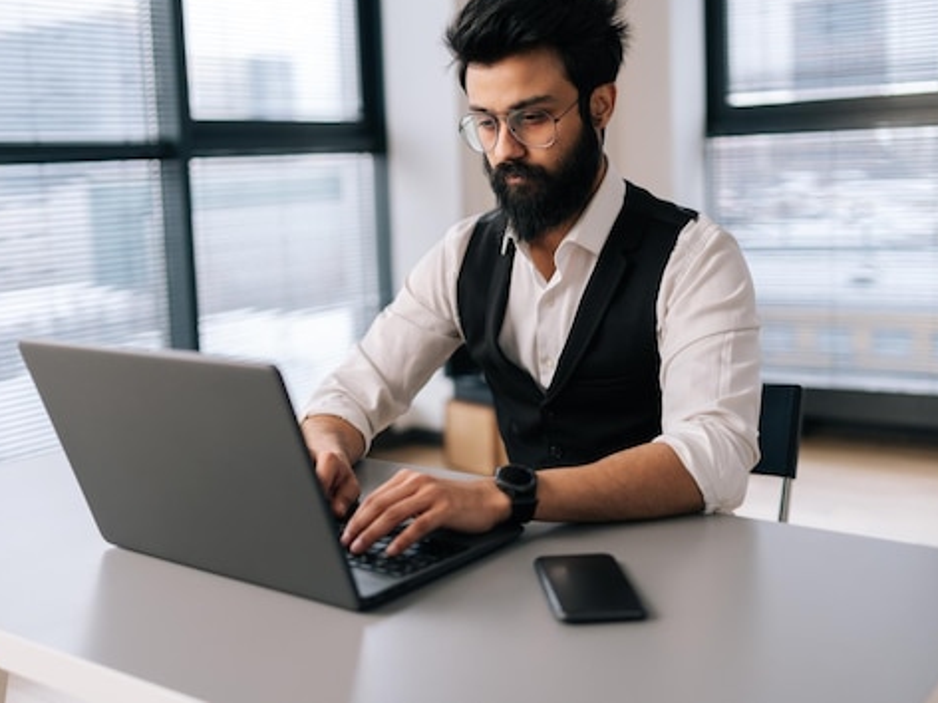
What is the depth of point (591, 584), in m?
1.186
